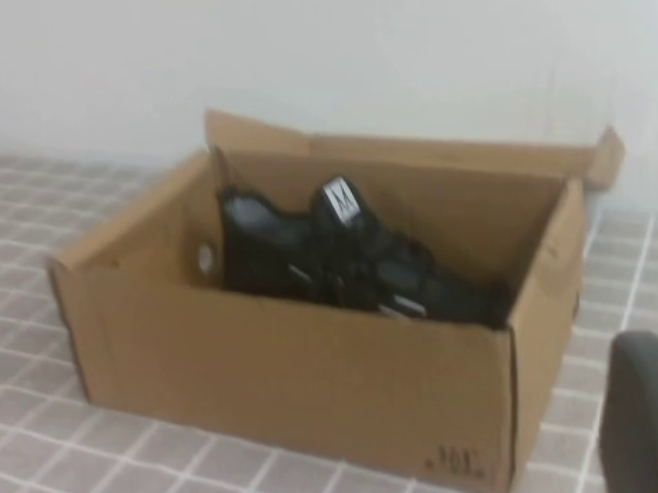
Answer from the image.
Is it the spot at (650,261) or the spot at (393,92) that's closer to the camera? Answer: spot at (650,261)
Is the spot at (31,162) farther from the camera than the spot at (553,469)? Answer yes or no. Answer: Yes
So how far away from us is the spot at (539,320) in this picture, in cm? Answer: 50.4
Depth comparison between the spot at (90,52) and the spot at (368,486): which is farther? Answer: spot at (90,52)
